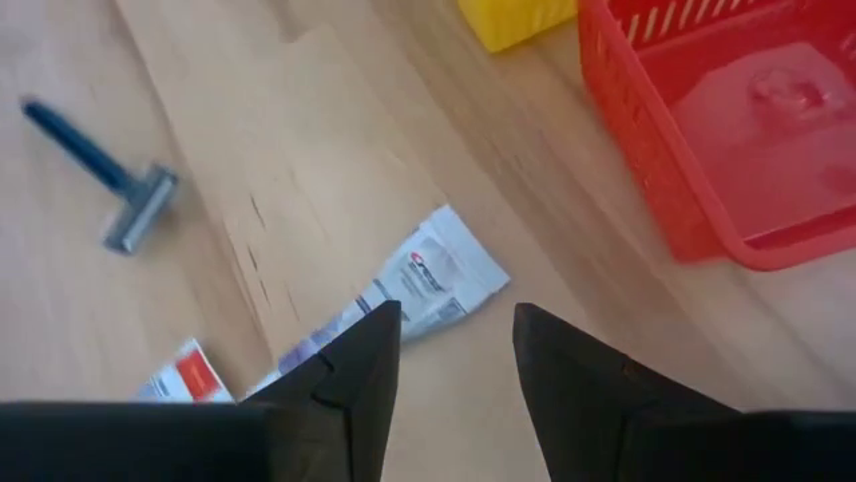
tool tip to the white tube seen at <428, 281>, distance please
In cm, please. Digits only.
4.5

